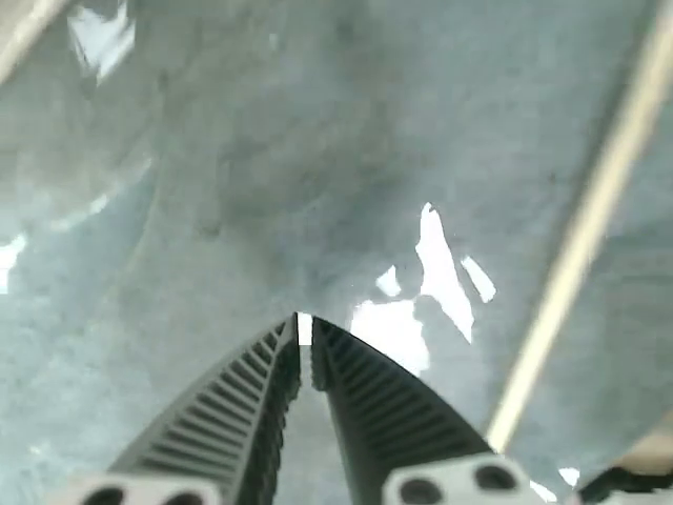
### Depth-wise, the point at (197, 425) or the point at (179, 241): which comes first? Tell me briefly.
The point at (197, 425) is closest.

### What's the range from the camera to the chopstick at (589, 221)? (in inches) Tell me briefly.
Estimated at 5.2in.

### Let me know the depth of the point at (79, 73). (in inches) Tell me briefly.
I'd estimate 4.5in.

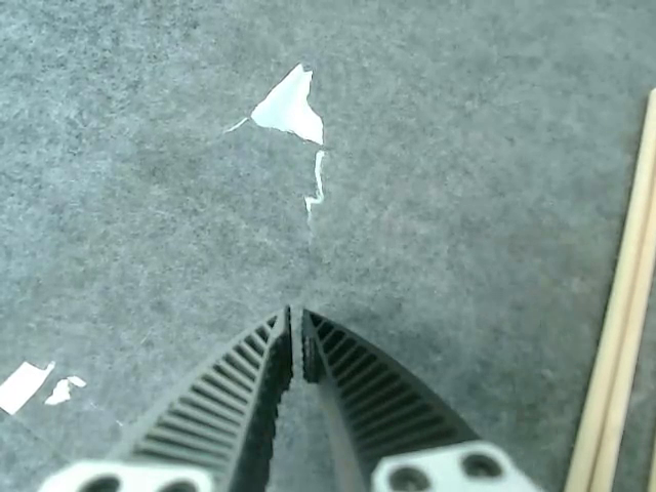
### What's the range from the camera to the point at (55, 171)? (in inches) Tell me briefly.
Estimated at 6.5in.

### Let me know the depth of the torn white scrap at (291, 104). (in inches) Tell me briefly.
I'd estimate 6.9in.

